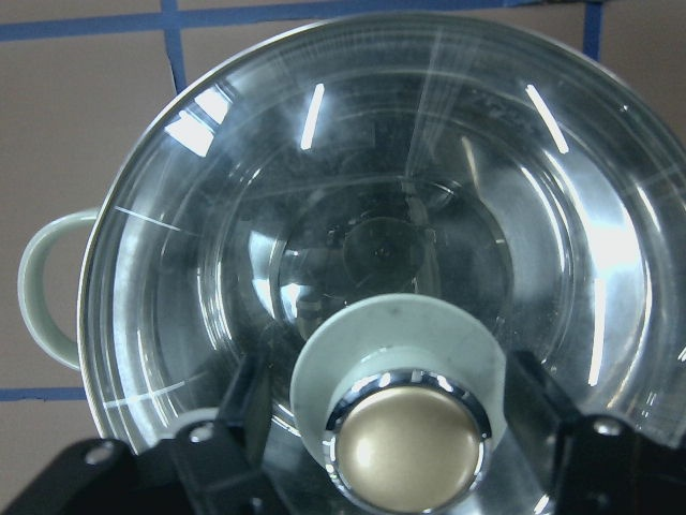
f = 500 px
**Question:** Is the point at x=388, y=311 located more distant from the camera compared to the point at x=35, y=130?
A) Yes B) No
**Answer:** B

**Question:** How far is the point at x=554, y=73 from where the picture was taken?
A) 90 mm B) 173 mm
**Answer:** B

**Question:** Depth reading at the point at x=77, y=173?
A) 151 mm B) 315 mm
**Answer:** B

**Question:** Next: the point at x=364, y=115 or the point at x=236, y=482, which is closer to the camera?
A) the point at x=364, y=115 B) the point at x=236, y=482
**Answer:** B

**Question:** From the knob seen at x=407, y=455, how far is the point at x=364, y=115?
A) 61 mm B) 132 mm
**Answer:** B

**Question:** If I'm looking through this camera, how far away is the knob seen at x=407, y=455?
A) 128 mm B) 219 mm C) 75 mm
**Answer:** A

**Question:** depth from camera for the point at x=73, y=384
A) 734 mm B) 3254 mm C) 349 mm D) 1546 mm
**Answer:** C

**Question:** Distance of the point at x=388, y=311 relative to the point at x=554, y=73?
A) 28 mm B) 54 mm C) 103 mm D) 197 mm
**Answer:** C

